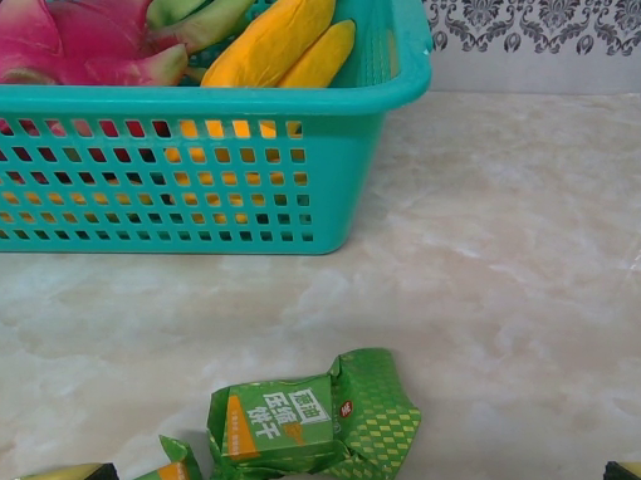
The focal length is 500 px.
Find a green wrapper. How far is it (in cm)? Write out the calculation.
Pixel: (345, 422)
Edges: (208, 423), (420, 417)
Size in pixels = √((420 − 208)² + (423 − 417)²) = 212 px
True size ≈ 8.0 cm
Depth = focal length × true size / size in pixels = 500 × 8.0 / 212 = 18.9 cm
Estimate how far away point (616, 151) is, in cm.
36.3
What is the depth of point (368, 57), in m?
0.33
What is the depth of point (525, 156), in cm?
35.5
